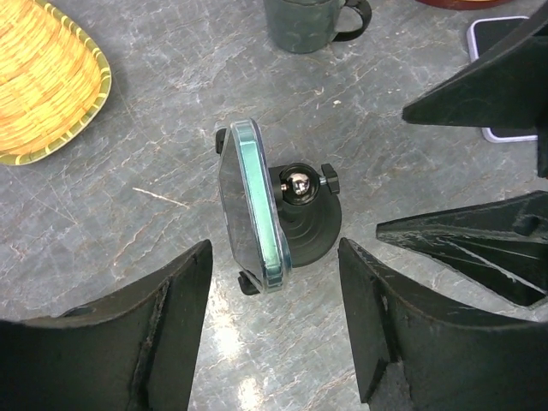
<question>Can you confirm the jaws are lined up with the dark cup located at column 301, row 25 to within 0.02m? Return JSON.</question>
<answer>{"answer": false}</answer>
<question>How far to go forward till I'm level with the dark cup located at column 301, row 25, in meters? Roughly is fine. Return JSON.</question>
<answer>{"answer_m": 0.28}</answer>
